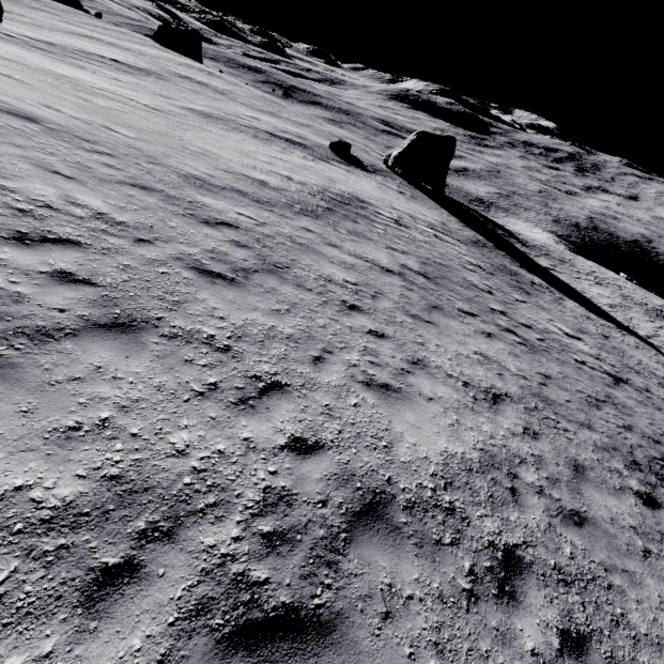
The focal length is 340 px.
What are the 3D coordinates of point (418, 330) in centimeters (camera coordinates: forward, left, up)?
(944, -240, 4)

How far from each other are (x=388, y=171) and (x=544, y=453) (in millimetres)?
39578

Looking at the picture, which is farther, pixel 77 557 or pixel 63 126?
pixel 63 126

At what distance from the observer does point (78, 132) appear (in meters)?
10.3

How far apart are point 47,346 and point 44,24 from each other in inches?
2878

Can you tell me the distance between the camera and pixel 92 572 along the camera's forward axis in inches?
106

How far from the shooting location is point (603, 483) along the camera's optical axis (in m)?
7.59

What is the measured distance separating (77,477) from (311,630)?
98.9 inches

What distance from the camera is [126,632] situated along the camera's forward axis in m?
2.54

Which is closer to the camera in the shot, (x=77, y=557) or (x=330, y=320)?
(x=77, y=557)

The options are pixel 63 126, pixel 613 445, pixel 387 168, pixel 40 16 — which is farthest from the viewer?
pixel 40 16

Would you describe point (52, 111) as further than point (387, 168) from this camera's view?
No

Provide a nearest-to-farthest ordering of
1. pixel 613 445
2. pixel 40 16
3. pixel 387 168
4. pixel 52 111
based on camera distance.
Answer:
pixel 613 445 < pixel 52 111 < pixel 387 168 < pixel 40 16

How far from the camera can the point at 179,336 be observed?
16.9ft

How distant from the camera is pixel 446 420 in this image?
22.0 feet

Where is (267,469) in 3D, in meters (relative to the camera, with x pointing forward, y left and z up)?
(4.12, 0.77, -1.65)

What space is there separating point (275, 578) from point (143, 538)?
1259 millimetres

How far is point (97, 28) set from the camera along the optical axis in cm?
6994

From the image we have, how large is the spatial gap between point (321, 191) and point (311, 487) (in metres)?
17.3

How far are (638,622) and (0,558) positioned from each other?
7.83 m

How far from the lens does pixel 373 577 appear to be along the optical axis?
3.77 meters

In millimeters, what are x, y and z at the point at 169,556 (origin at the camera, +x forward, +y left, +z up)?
(3010, 1412, -1948)

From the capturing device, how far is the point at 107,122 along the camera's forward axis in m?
13.0
